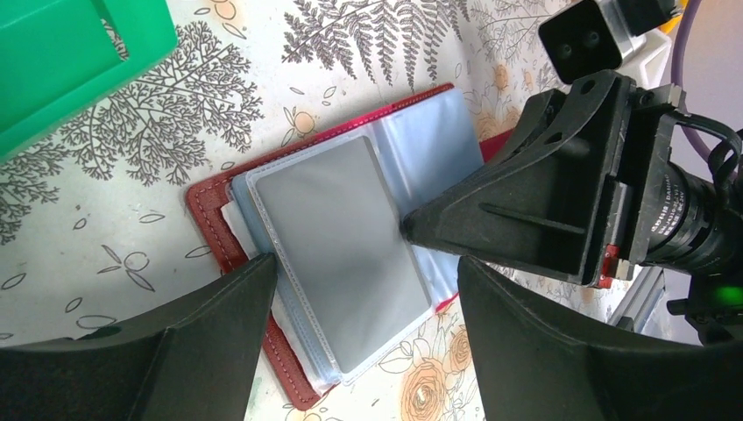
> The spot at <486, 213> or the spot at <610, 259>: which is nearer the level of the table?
The spot at <486, 213>
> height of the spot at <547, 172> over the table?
0.068 meters
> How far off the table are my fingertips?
0.031 meters
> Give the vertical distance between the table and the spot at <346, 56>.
0.000 meters
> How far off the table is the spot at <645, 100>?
0.101 meters
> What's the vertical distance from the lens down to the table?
0.145 meters
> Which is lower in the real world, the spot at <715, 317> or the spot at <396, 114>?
The spot at <396, 114>
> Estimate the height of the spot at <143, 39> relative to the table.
0.036 meters
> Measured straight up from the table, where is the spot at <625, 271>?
0.095 meters
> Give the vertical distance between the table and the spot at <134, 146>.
0.000 meters
